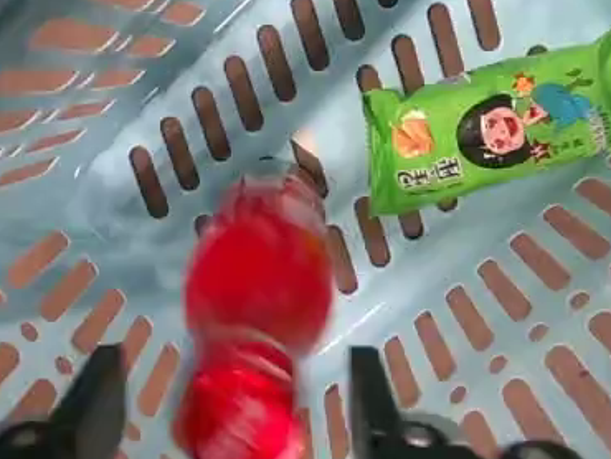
1. what depth is the green snack at pixel (x=501, y=126) at
Report lengths in centimetres. Roughly is fine.
The camera is 28 cm from the green snack at pixel (x=501, y=126).
2. what depth is the red cola bottle at pixel (x=251, y=302) at
Report lengths in centimetres. Roughly is fine.
The camera is 20 cm from the red cola bottle at pixel (x=251, y=302).
3. left shift needed to align gripper with the green snack at pixel (x=501, y=126)?
No
